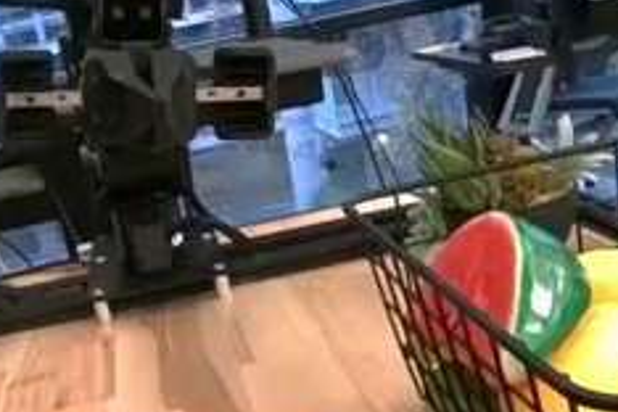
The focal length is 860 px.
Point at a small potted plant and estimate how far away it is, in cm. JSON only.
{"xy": [468, 157], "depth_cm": 62.8}
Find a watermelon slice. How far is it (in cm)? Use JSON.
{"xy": [503, 262], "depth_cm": 34.9}
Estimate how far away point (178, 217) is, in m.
0.757
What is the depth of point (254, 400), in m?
0.542
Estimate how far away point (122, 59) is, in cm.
55.8
